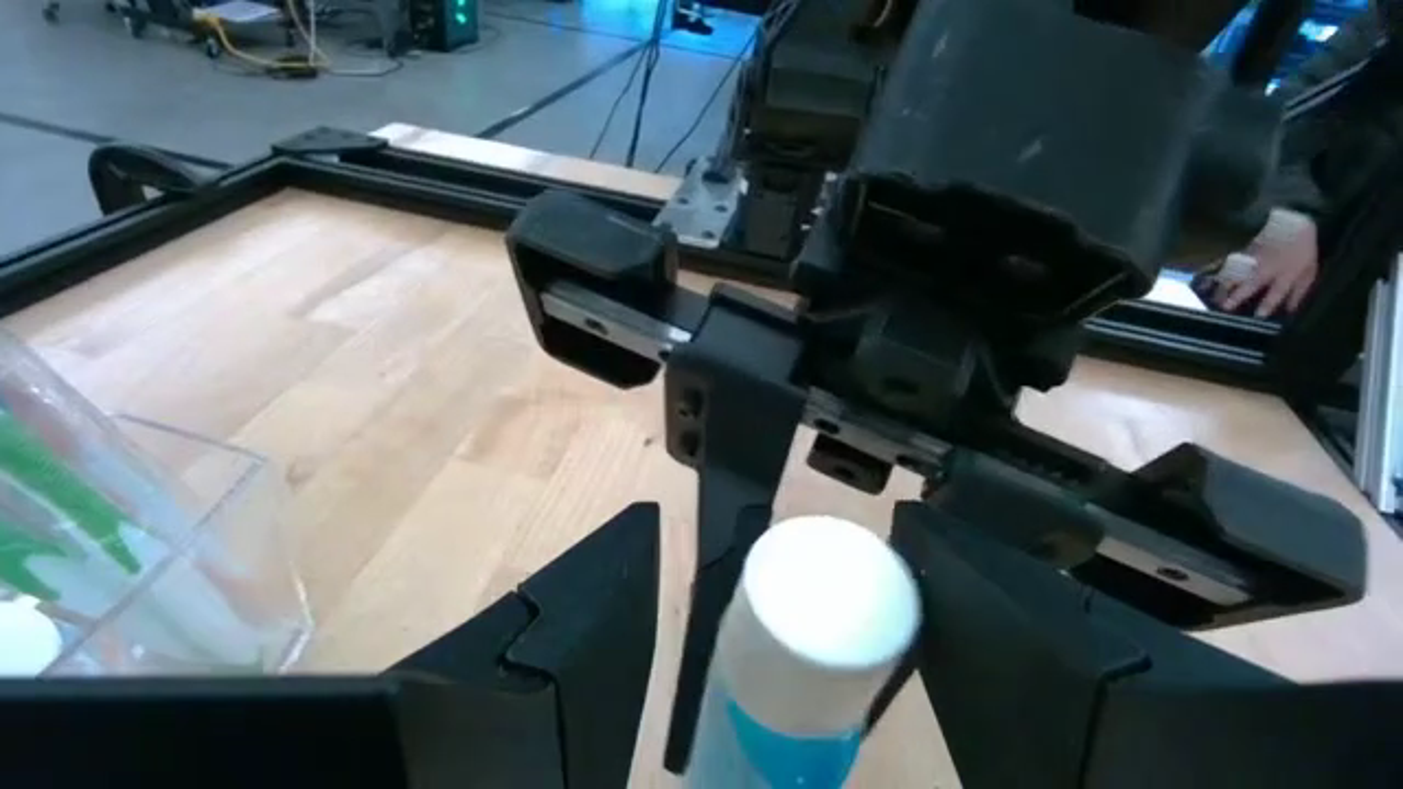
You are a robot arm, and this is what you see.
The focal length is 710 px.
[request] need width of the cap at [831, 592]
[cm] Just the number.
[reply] 1.9
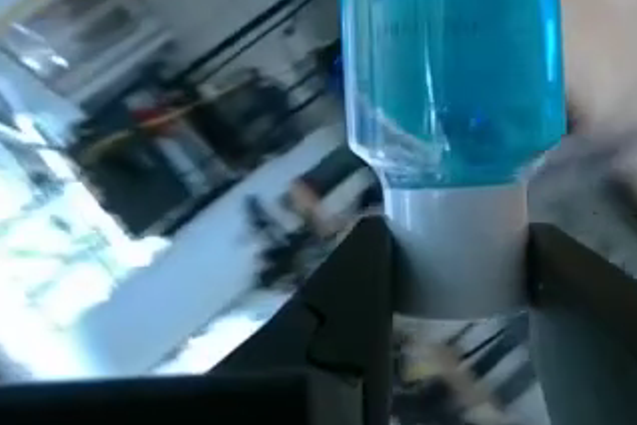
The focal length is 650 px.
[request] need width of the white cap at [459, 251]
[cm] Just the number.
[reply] 1.7
